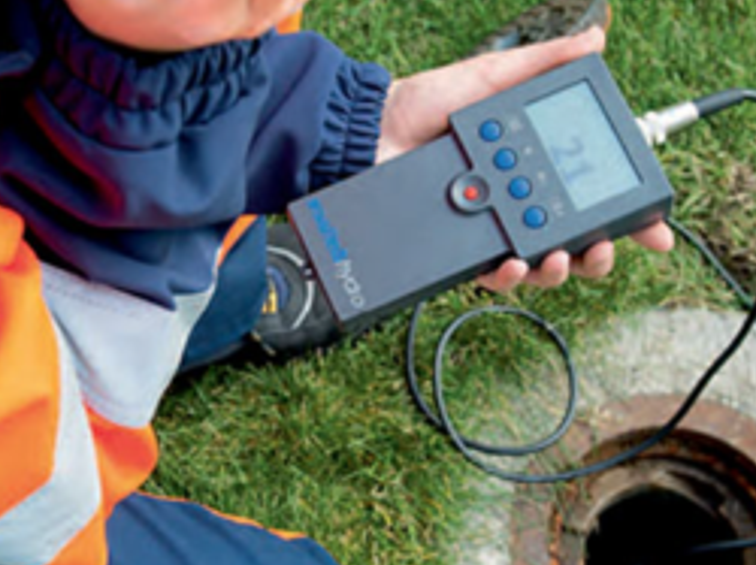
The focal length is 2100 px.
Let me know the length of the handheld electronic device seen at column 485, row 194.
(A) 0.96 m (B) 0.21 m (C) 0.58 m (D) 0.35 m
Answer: (B) 0.21 m
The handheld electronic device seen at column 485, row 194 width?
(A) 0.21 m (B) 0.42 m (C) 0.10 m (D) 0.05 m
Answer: (C) 0.10 m
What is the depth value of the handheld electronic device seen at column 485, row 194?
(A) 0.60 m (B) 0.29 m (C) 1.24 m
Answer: (C) 1.24 m
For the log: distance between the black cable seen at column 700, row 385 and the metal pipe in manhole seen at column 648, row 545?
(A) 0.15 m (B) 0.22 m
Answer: (A) 0.15 m
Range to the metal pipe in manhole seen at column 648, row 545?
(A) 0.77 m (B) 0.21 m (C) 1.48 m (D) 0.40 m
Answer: (C) 1.48 m
